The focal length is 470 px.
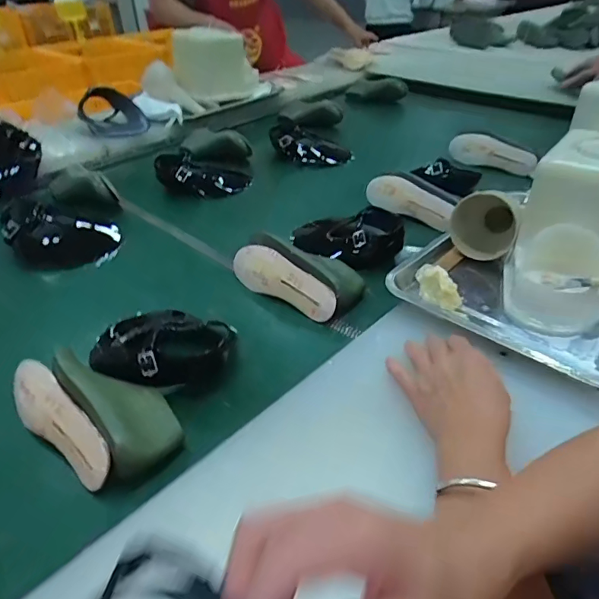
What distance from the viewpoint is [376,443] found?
48.0cm

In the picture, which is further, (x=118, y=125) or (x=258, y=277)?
(x=118, y=125)

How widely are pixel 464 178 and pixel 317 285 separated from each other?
0.424 m

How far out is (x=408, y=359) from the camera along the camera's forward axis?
485 mm

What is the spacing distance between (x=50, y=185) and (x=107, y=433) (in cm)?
75.4

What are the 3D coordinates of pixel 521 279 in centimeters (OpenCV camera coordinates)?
(25.2, -2.3, 54.0)

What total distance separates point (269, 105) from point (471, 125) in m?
0.629

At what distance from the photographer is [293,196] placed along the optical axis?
106.1 centimetres

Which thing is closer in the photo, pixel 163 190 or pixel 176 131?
pixel 163 190

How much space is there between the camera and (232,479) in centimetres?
41.8

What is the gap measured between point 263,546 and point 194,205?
0.867m

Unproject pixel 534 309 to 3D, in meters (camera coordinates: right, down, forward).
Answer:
(0.262, 0.011, 0.529)

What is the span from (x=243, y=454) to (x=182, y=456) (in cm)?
7.9

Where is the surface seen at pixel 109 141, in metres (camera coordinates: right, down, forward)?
(-0.441, -0.367, 1.103)

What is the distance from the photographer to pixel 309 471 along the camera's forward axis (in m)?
0.448

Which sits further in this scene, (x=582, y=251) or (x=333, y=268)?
(x=333, y=268)

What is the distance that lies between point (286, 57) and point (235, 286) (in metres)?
1.675

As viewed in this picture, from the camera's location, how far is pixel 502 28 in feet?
5.650

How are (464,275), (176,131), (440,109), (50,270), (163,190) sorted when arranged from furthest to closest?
1. (440,109)
2. (176,131)
3. (163,190)
4. (50,270)
5. (464,275)

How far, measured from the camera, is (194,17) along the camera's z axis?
1.514m

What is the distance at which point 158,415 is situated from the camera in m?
0.481

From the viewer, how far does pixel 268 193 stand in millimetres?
1067

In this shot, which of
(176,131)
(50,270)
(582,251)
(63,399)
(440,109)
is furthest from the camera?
(440,109)
